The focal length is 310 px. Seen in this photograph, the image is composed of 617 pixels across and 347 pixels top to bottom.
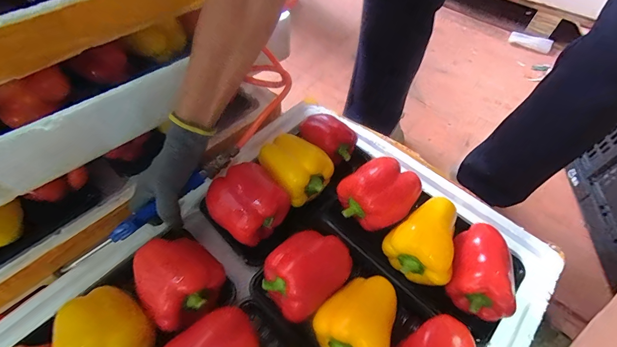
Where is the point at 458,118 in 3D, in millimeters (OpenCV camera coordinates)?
(435, -160, 897)

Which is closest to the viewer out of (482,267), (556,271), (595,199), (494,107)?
(482,267)

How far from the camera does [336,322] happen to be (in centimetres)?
30.9

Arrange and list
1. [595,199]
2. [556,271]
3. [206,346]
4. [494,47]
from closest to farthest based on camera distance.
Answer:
[206,346] → [556,271] → [595,199] → [494,47]

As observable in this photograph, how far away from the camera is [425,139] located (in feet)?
2.755

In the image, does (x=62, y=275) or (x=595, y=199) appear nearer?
(x=62, y=275)

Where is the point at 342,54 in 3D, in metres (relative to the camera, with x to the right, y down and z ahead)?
(0.114, -0.404, 1.051)

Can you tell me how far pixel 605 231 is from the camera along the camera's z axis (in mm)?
655

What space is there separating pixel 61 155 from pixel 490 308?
0.508 meters

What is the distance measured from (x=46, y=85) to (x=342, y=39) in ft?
3.095

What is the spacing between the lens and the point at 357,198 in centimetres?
39.1

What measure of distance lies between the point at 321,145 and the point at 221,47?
19.5 centimetres

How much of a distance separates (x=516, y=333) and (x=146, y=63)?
23.05 inches

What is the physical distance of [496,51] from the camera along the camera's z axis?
3.480 ft

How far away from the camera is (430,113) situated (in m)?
0.911

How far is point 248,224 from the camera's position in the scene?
37.0 cm

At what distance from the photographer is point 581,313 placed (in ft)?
2.015

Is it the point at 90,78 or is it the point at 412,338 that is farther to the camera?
the point at 90,78

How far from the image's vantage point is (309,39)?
104.4 cm

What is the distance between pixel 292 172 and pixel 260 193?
0.056 m

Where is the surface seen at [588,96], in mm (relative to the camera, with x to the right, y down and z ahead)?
(352, -97, 387)

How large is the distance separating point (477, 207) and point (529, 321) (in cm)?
14.9

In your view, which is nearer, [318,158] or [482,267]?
[482,267]
